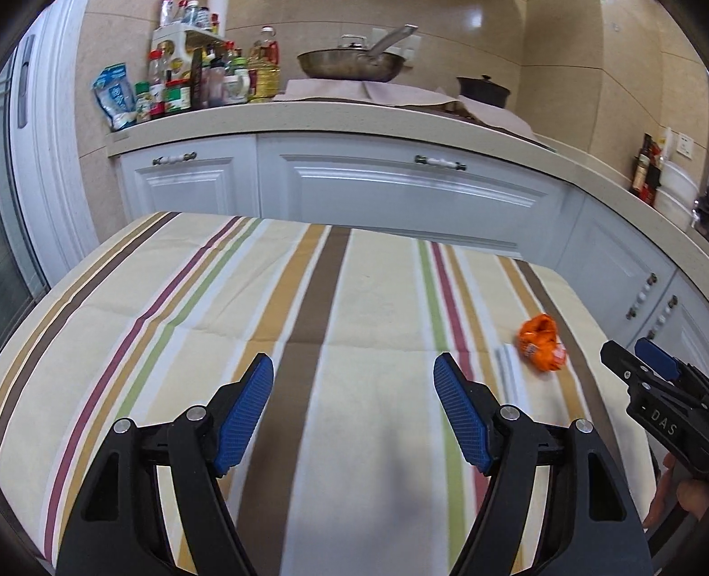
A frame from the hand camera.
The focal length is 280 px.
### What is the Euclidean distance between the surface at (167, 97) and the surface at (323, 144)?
They're about 0.415 m apart.

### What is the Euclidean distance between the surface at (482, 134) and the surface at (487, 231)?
They're about 0.257 m apart.

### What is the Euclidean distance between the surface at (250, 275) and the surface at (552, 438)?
They're about 0.298 m apart.

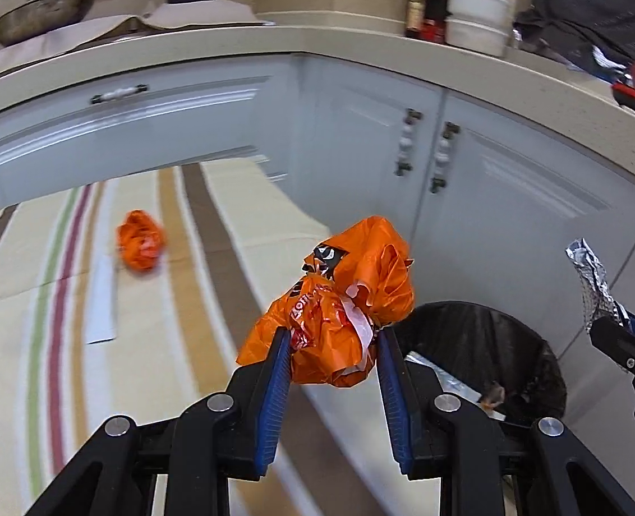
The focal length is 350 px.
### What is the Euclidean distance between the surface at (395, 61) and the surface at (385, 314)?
They're about 0.502 m apart.

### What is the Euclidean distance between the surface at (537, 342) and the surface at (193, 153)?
They're about 0.744 m apart.

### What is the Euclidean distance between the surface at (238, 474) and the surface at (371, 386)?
They're about 0.146 m apart.

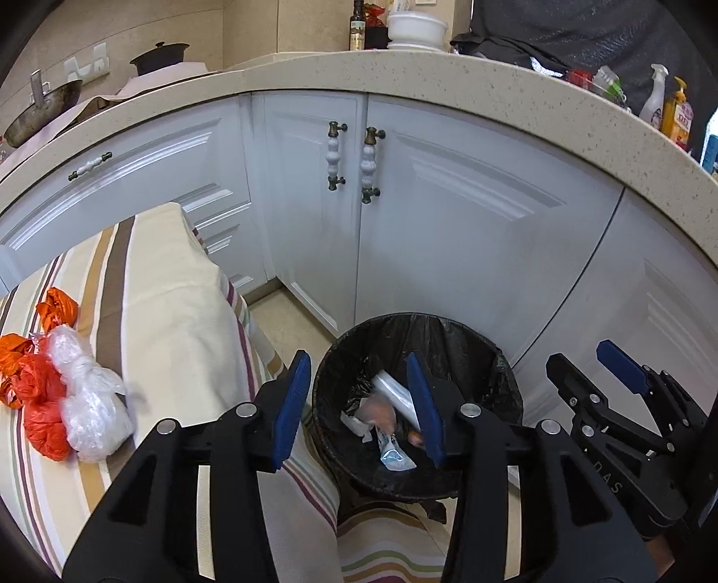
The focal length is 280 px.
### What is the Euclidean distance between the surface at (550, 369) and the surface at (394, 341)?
They're about 0.294 m apart.

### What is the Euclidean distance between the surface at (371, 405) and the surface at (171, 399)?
They're about 0.309 m apart.

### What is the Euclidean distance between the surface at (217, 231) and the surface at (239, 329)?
They're about 0.594 m apart.

